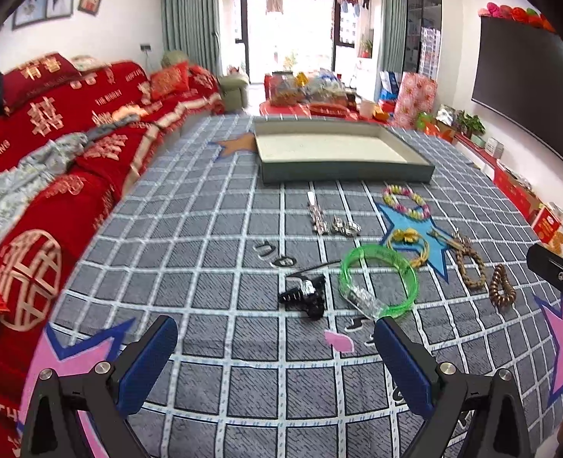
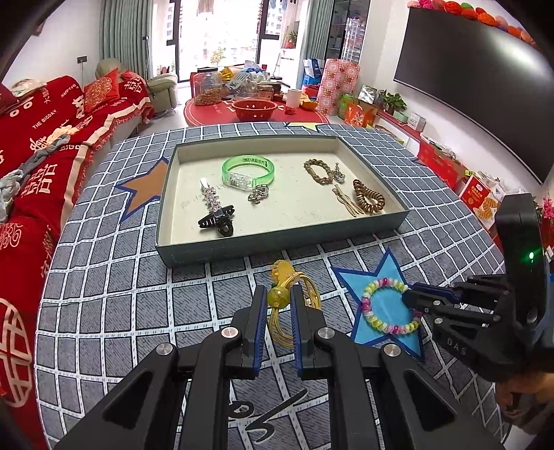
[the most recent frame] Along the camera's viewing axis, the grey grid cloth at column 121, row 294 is 163 mm out.
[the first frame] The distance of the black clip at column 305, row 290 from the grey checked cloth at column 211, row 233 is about 125 mm.
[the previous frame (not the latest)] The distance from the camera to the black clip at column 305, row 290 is 174 mm.
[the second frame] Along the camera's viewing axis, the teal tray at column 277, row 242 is 205 mm out.
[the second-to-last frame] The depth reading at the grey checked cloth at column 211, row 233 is 245 mm.
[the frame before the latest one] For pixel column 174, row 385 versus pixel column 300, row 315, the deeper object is pixel column 300, row 315.
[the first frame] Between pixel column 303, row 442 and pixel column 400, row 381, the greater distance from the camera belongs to pixel column 303, row 442.
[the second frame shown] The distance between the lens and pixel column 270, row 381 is 137 mm.
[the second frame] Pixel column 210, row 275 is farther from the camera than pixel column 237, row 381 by 58 mm.
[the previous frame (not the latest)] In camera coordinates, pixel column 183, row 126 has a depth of 1425 mm.
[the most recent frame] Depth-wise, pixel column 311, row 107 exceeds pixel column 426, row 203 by 635 mm.
